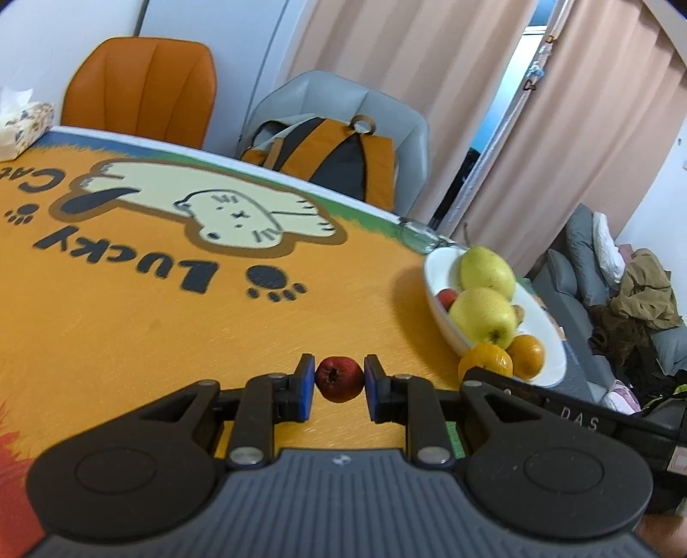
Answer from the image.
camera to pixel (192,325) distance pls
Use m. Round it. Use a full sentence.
The range from the camera to pixel (192,325) is 0.21 m.
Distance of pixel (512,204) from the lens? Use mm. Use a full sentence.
The distance from the camera to pixel (512,204) is 1564 mm.
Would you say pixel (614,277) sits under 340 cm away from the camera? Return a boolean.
true
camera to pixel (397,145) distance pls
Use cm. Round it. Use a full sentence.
Pixel (397,145) lies at roughly 74 cm from the camera.
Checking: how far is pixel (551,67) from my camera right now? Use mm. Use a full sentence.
The range from the camera to pixel (551,67) is 1046 mm.
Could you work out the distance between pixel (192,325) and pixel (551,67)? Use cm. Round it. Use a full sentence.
The actual distance between pixel (192,325) and pixel (551,67) is close to 182 cm.
